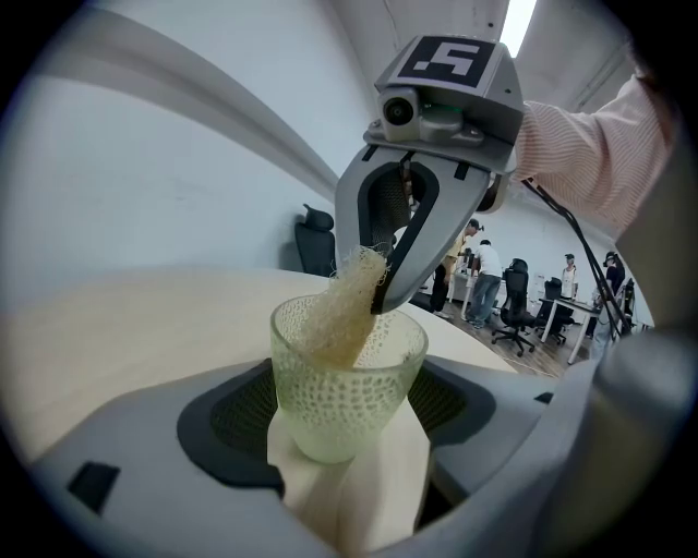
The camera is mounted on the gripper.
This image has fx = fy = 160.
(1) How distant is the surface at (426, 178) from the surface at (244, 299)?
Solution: 35.8 centimetres.
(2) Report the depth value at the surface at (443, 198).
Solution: 7.5 centimetres.
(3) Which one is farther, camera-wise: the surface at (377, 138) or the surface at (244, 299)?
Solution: The surface at (244, 299).
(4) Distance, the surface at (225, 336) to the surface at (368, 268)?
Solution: 21.2 centimetres.
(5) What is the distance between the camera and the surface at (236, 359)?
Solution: 14.8 centimetres.
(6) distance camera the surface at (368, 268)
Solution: 7.7 centimetres.
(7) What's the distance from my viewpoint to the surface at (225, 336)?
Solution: 18.0 centimetres.
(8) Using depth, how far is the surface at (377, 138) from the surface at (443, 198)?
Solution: 6.8 centimetres.
